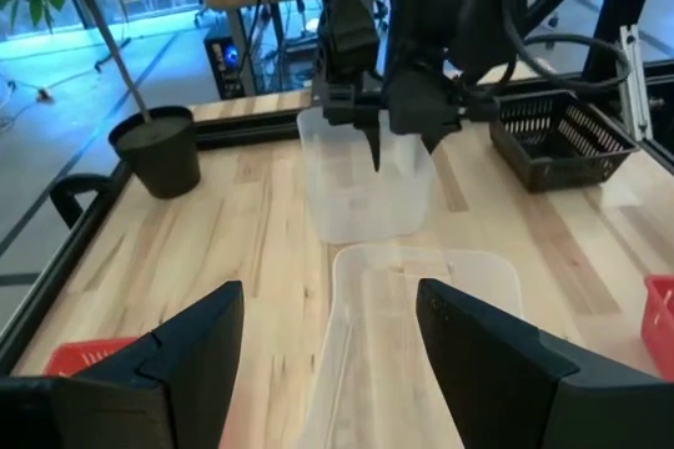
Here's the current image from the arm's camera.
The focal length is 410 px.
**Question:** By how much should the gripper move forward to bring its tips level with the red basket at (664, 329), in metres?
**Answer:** I'd say 0.154 meters.

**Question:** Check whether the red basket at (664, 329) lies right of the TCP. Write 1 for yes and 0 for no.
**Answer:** 1

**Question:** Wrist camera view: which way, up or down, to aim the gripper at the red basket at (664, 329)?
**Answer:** Needs to go down.

